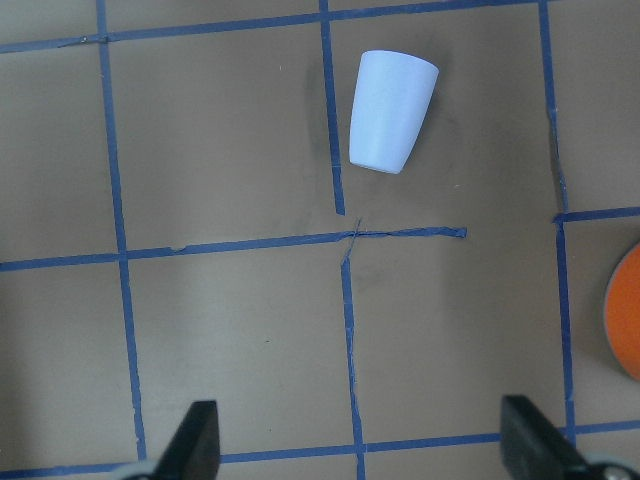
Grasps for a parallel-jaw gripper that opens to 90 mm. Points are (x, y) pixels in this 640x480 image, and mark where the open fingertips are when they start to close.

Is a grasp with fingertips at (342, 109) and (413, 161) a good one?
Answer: Yes

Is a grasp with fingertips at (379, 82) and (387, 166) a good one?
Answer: No

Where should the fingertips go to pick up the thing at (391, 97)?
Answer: [[342, 107], [429, 129]]

